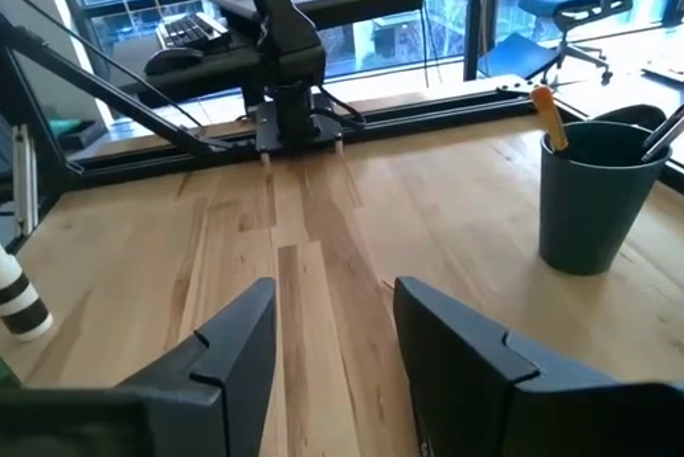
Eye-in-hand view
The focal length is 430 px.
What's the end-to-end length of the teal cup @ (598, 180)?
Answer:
The span of the teal cup @ (598, 180) along its longest direction is 0.120 m.
